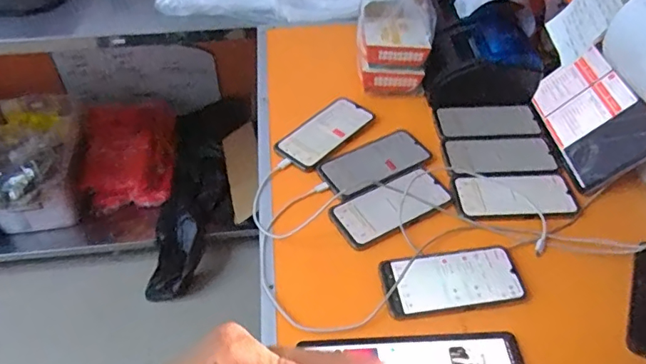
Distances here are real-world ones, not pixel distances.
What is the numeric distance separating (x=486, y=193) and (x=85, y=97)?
1700 millimetres

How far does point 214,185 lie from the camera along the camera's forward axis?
1.700m

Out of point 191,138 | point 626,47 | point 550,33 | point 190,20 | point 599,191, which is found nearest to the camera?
point 626,47

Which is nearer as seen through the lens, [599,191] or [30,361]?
[599,191]

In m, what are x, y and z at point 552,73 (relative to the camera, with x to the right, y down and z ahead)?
(0.380, -0.179, 0.838)

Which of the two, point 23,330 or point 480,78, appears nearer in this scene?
point 480,78

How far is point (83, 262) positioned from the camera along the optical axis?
1605 millimetres

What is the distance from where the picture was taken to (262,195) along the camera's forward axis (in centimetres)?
73.3

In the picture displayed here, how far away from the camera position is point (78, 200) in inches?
62.85

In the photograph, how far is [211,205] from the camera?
1.673 meters

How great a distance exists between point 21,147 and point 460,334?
1.335 m

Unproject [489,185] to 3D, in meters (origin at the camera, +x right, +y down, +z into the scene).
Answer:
(0.242, 0.006, 0.738)

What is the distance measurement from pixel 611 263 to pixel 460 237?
18.7 centimetres

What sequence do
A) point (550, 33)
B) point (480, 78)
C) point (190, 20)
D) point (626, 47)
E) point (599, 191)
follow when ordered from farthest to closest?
1. point (190, 20)
2. point (480, 78)
3. point (599, 191)
4. point (550, 33)
5. point (626, 47)

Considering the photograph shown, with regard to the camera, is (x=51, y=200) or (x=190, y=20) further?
(x=51, y=200)

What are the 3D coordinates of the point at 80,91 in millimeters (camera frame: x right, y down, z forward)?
(-924, -347, 1939)

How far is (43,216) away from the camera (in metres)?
1.570

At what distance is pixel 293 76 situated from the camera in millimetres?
1135

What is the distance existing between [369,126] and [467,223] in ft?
0.767

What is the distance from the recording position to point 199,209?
5.470 ft

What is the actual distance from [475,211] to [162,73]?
1586 millimetres

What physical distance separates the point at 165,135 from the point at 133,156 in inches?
5.54

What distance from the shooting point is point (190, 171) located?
5.668ft
